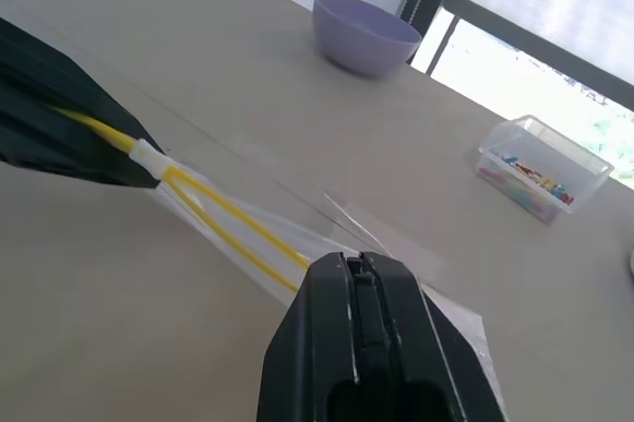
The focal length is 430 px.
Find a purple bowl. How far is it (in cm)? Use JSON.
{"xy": [366, 33], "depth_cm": 44.6}
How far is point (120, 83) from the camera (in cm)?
31.8
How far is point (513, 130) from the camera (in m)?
0.438
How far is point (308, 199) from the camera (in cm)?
29.2
